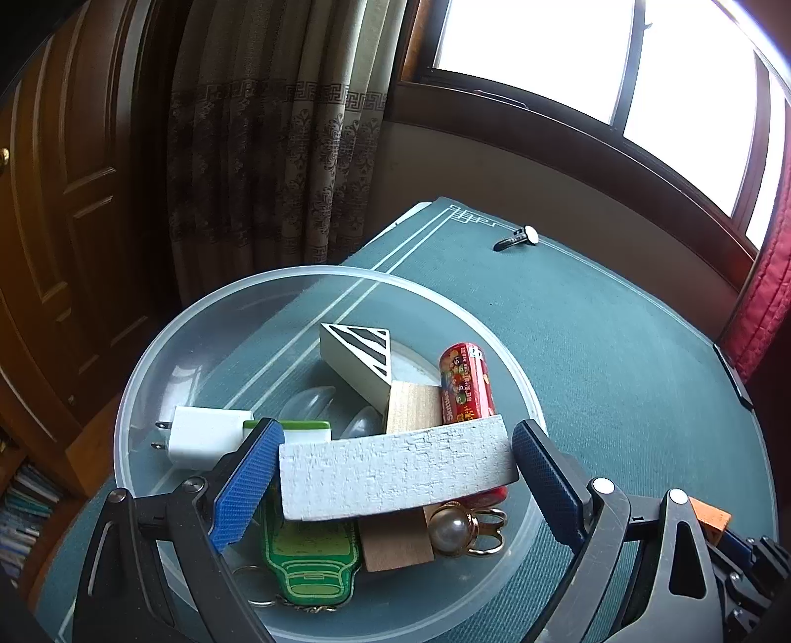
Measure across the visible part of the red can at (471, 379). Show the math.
Real size ≈ 2.6 cm
Edges: (441, 385), (488, 377)
Apparent size = √((488 − 441)² + (385 − 377)²) = 48 px
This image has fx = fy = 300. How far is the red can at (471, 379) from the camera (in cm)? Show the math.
Depth = focal length × real size / apparent size = 300 × 2.6 / 48 = 16.2 cm
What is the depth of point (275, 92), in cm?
50.2
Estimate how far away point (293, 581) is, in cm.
8.0
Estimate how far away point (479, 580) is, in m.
0.084
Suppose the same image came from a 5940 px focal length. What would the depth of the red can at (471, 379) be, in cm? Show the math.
Depth = focal length × real size / apparent size = 5940 × 2.6 / 48 = 321.8 cm
